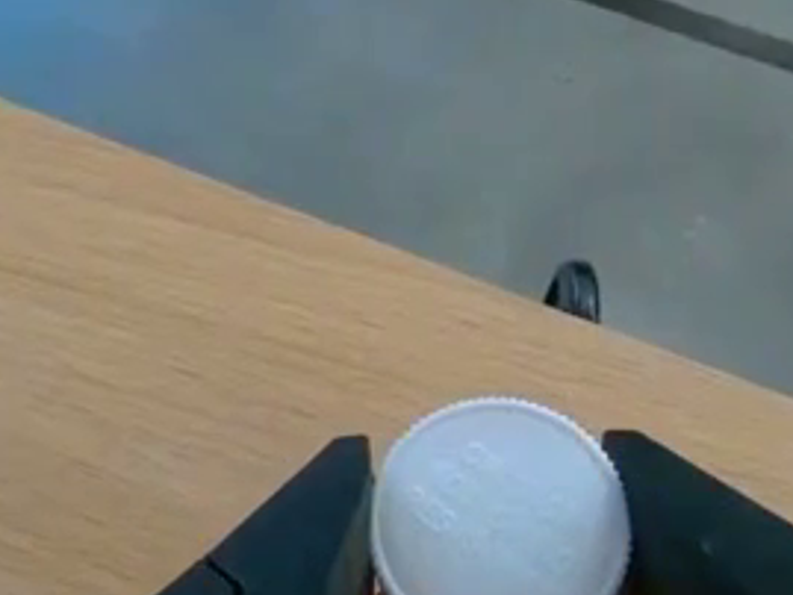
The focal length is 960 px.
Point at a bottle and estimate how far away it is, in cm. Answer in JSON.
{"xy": [499, 513], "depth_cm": 9.1}
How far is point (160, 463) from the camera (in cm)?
15.7
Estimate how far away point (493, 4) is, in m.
1.609
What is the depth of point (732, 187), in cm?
148.1
